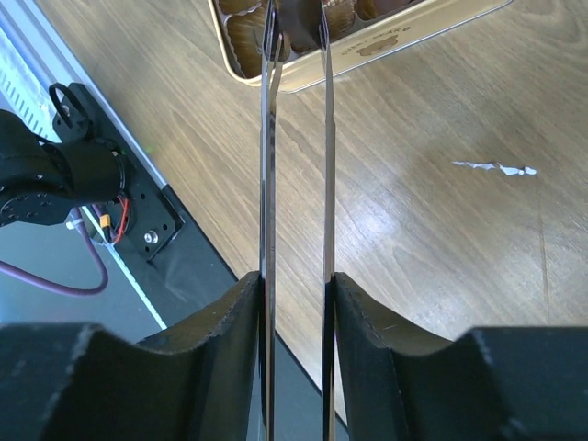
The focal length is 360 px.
Range to the tan grid box at (386, 41)? I need it in m.
Answer:
0.220
Please tell me the depth of the spot at (364, 198) as seen from the camera. I need it in m.
Answer:
0.275
Please tell me the depth of the spot at (250, 128) as seen from the camera. I need it in m.
Answer:
0.304
Could you figure out which of the spot at (368, 233) and the small foil scrap at (496, 165) is farther away?
Answer:
spot at (368, 233)
Tell me how far into the scene the spot at (496, 195) sits, measured from the camera. I need it in m.
Answer:
0.233
